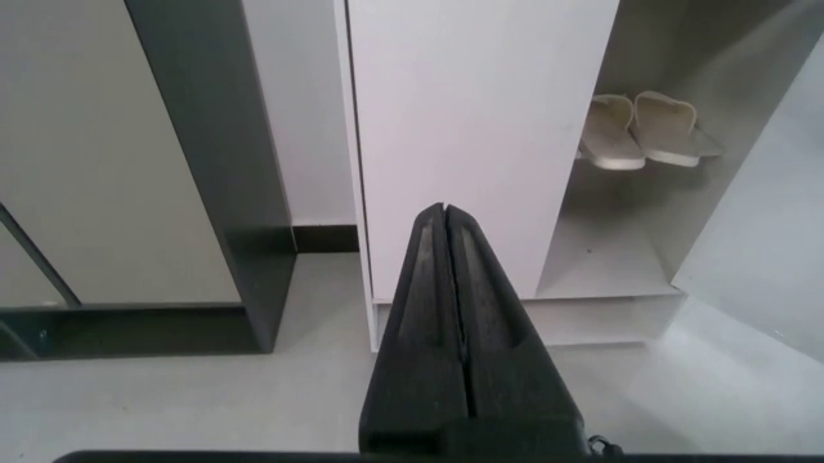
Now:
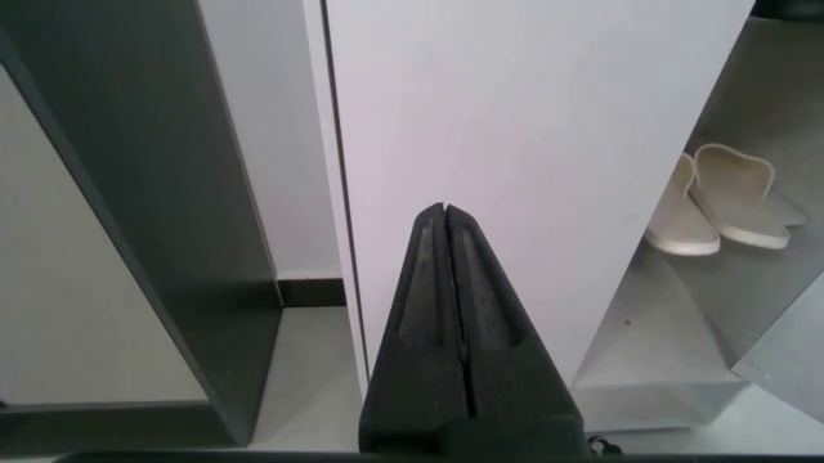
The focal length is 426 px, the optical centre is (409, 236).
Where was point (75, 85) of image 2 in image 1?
[165, 27]
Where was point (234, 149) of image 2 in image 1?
[262, 104]
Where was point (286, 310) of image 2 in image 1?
[299, 255]
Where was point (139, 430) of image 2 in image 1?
[181, 337]
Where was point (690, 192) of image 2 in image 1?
[630, 129]
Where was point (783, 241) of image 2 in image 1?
[695, 160]
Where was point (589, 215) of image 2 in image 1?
[536, 128]
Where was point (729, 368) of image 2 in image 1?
[669, 282]
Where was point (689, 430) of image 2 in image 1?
[643, 345]
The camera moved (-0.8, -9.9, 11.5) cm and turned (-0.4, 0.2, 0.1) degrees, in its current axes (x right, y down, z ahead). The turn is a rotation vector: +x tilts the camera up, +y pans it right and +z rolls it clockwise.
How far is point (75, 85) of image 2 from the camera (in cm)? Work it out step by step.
In image 1: (165, 27)
Lens distortion: small
Without the rotation = (165, 27) rotated by (0.4, -0.2, -0.1) degrees = (162, 23)
Parallax in x = 162 - 75 = 87 px
Pixels from centre = 162 - 409 = -247 px
Depth = (focal length * move right - pixels from centre * move ahead) / parallax = (426 * (-0.8) - (-247) * 11.5) / 87 = (-340.8 - (-2840.5)) / 87 = 2499.7 / 87 = 28.7 cm
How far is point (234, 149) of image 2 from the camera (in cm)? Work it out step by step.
In image 1: (262, 104)
Lens distortion: small
Without the rotation = (262, 104) rotated by (0.4, -0.2, -0.1) degrees = (260, 101)
Parallax in y = 101 - 149 = -48 px
Pixels from centre = 101 - 236 = -135 px
Depth = (focal length * move down - pixels from centre * move ahead) / parallax = (426 * (-9.9) - (-135) * 11.5) / (-48) = (-4217.4 - (-1552.5)) / (-48) = -2664.9 / (-48) = 55.5 cm
